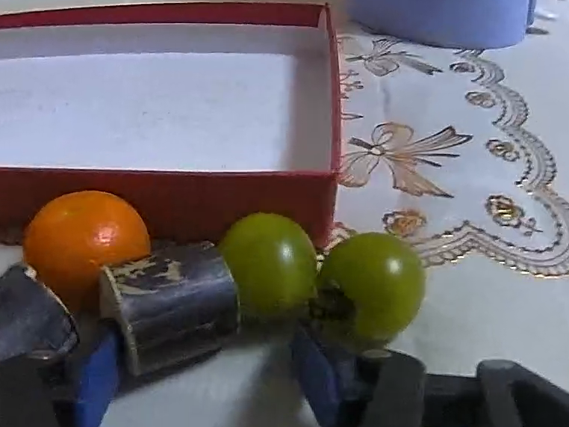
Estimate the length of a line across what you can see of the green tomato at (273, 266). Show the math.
True size ≈ 3.2 cm
Edge pixels: (255, 214), (290, 314)
Apparent size = √((290 − 255)² + (314 − 214)²) = 106 px
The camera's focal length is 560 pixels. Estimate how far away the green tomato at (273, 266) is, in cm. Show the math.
Depth = focal length × true size / apparent size = 560 × 3.2 / 106 = 16.9 cm
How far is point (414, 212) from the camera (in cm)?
21.5
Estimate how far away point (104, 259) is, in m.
0.173
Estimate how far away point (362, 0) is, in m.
0.403
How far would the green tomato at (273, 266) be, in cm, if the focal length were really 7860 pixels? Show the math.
Depth = focal length × true size / apparent size = 7860 × 3.2 / 106 = 237.3 cm
